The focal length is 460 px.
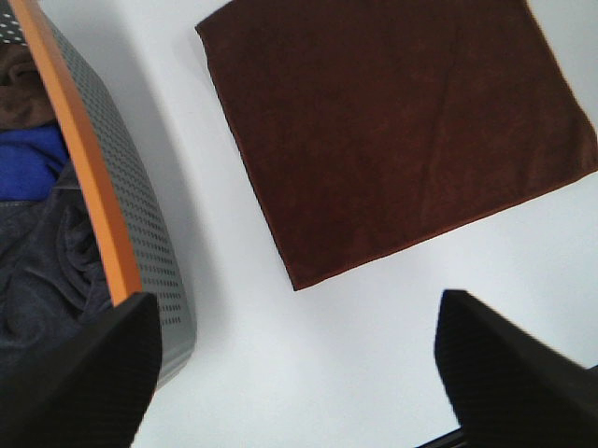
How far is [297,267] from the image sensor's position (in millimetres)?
456

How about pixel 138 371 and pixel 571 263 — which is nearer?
pixel 138 371

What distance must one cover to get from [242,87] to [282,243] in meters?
0.172

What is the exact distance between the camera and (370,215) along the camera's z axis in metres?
0.465

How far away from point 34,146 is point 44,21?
0.147 metres

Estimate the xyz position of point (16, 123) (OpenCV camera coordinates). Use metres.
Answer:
(-0.242, -0.069, 0.401)

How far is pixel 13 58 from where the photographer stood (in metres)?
0.406

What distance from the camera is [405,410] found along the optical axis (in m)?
0.432

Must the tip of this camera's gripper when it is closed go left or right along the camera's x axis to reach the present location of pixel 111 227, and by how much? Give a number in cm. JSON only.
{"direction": "left", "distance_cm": 10.9}

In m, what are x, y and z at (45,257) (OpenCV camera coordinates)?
(-0.203, 0.043, 0.376)

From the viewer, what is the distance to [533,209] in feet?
1.528

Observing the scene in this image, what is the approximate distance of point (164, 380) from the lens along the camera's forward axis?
391 mm

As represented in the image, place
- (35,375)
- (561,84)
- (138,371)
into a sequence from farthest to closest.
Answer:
(561,84)
(138,371)
(35,375)

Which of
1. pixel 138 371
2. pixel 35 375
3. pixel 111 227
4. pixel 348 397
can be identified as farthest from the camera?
pixel 348 397

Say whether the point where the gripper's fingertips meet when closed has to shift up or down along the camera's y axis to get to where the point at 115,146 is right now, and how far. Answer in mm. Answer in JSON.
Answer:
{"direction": "up", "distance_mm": 79}

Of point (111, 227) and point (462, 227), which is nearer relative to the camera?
point (111, 227)

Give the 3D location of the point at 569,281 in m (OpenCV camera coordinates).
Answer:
(0.265, 0.076, 0.453)

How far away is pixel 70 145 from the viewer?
0.908 feet

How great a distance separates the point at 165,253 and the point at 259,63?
225 millimetres

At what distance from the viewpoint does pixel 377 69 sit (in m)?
0.493

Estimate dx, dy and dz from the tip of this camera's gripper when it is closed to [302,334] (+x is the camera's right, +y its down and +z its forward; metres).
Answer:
(0.005, 0.095, 0.325)

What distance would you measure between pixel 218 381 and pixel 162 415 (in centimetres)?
5.9

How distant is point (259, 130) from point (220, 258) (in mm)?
138

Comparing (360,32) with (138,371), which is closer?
(138,371)

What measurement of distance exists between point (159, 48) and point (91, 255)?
25.2cm

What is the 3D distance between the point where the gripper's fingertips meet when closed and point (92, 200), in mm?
195

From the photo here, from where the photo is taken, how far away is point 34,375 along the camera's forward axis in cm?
7.9
